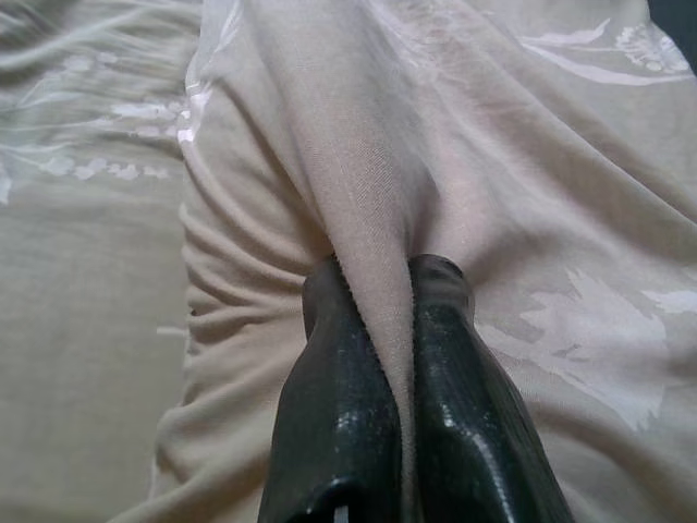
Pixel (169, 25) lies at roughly 32.0 cm from the camera.
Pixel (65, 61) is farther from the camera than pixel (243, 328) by 11.6 cm.
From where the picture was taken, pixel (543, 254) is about 11.9 cm away.
